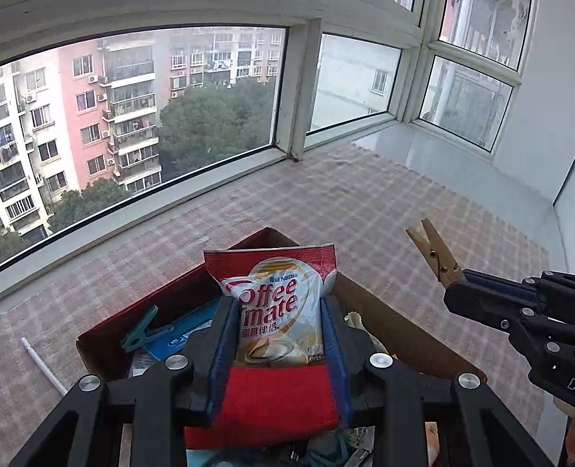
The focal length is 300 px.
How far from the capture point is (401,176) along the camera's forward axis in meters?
0.72

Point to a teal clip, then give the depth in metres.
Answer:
[144,327], 0.244 metres

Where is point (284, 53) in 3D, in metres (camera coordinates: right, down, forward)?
(-0.004, -0.384, 0.551)

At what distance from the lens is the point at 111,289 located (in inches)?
13.76

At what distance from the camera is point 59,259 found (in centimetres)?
35.5

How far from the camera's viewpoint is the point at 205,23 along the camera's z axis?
373 millimetres

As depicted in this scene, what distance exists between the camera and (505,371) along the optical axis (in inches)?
12.26

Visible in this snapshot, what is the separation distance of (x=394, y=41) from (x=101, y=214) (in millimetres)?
983

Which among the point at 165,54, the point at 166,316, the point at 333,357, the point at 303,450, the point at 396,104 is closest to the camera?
the point at 333,357

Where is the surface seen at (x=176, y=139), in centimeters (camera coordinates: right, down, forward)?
(-19.7, -16.6, 48.4)

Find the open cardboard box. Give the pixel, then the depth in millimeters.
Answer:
(406, 334), 276 millimeters

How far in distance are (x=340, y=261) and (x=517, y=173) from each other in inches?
38.83

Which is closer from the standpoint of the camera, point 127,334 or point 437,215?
point 127,334

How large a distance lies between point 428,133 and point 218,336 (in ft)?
4.11

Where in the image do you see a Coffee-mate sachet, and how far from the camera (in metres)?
[272,310], 0.123 metres

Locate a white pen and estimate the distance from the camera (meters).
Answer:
(41,364), 0.235 meters

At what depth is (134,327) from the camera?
0.25 meters

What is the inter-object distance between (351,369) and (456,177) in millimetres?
895

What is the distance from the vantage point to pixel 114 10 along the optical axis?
0.23 metres

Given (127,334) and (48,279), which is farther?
(48,279)

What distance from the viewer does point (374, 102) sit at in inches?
39.59
